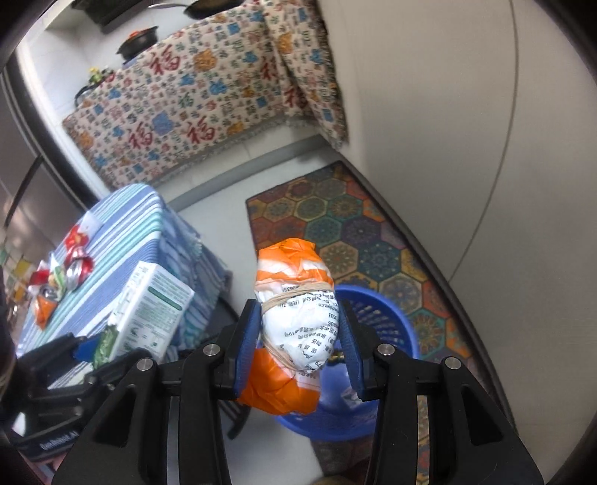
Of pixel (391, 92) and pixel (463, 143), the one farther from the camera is pixel (391, 92).
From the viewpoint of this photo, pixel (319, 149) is 103.6 centimeters away.
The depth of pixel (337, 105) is 57.9 centimeters.
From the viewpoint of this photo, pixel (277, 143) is 94.6 centimeters away.
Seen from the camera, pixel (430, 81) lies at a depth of 23.0 centimeters.
